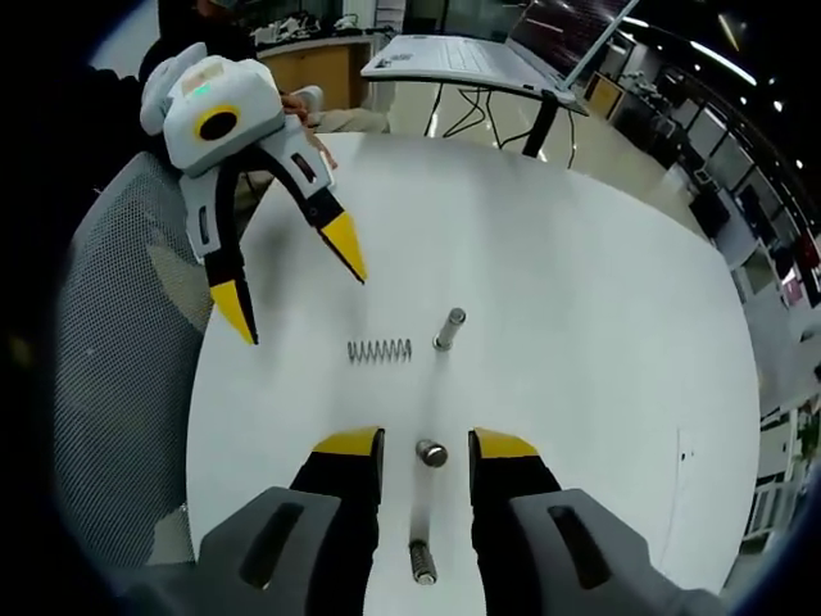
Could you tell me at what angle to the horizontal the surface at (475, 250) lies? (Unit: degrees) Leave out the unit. 0
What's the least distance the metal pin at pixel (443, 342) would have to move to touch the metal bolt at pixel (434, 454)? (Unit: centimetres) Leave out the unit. 7.6
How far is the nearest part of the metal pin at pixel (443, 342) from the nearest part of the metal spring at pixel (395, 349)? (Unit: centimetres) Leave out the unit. 2.0
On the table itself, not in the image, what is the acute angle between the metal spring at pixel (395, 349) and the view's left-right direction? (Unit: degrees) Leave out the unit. 2
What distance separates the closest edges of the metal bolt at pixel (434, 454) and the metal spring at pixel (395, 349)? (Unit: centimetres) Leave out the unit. 6.8
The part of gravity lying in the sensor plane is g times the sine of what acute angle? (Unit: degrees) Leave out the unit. 26
